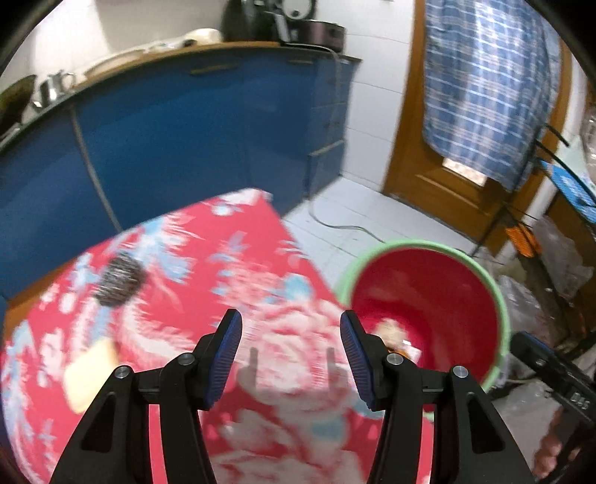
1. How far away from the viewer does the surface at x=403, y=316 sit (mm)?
The distance from the camera to the surface at x=403, y=316 is 434 mm.
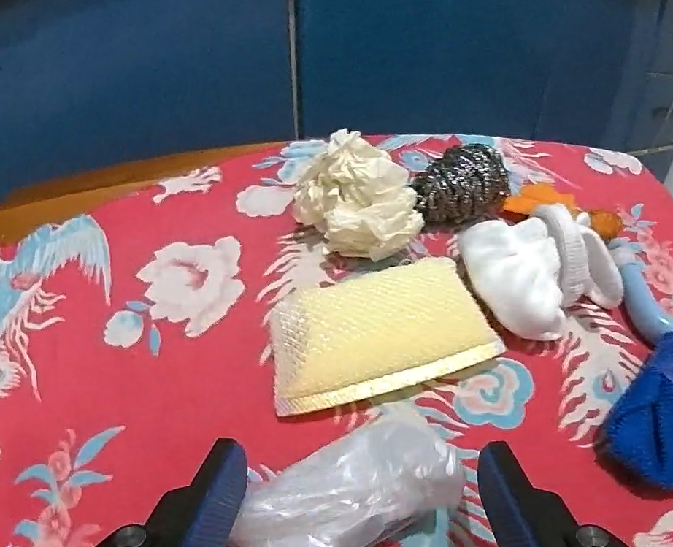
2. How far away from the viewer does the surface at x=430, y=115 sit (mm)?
The distance from the camera to the surface at x=430, y=115 is 637 mm.
